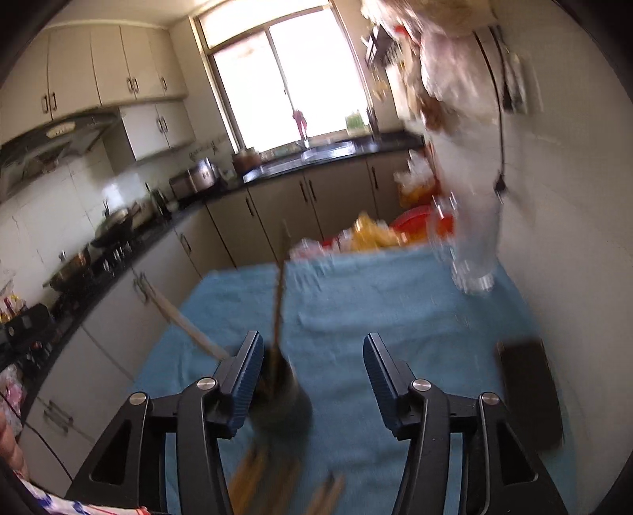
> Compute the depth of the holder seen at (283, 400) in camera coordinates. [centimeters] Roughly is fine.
20 centimeters.
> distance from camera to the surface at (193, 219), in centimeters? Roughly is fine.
140 centimeters.
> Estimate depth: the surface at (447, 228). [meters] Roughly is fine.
0.72 meters.
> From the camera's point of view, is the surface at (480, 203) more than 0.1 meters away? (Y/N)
Y.
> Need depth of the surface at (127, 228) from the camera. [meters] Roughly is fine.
1.09 meters.
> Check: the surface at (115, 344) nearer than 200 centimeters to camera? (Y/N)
Y.
